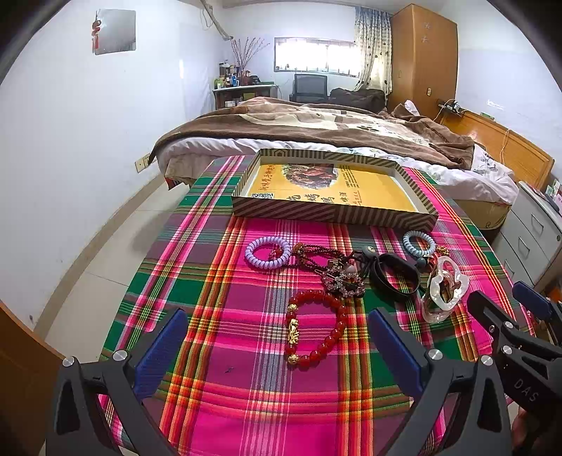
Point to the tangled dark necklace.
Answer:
(316, 258)

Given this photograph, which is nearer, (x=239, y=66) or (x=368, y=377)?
(x=368, y=377)

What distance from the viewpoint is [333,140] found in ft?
2.60

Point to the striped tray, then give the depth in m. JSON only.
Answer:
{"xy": [334, 212], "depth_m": 0.293}

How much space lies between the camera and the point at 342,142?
776 mm

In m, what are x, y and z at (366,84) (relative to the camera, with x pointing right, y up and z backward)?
(1.144, 2.094, -2.045)

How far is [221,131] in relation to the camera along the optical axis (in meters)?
0.78

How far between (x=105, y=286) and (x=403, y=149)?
1614mm

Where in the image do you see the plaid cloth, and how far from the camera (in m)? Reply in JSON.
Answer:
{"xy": [246, 393], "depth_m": 0.144}

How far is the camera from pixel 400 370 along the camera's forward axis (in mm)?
67

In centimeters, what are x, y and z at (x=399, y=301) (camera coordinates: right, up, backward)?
(13.3, -6.2, -20.5)

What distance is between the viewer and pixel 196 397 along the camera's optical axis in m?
0.14

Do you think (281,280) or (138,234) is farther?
(138,234)

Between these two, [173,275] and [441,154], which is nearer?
[173,275]

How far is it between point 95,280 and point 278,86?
290.3cm

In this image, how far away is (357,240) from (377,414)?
8.53 inches

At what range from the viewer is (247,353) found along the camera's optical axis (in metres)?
0.17

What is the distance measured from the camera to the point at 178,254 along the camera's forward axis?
0.26 meters

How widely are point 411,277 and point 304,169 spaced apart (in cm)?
31.5

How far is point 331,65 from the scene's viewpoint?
206.9 centimetres

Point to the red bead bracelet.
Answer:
(316,328)
